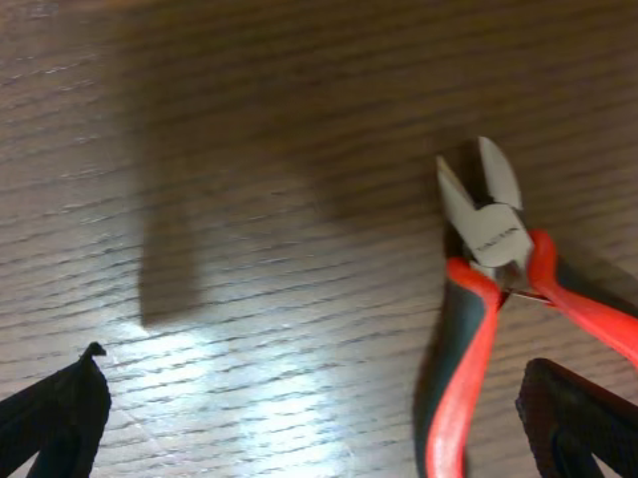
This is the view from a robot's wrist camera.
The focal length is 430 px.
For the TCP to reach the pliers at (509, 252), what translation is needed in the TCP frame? right: 48 millimetres, up: 25 millimetres, forward: 21 millimetres
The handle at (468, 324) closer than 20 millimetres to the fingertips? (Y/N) N
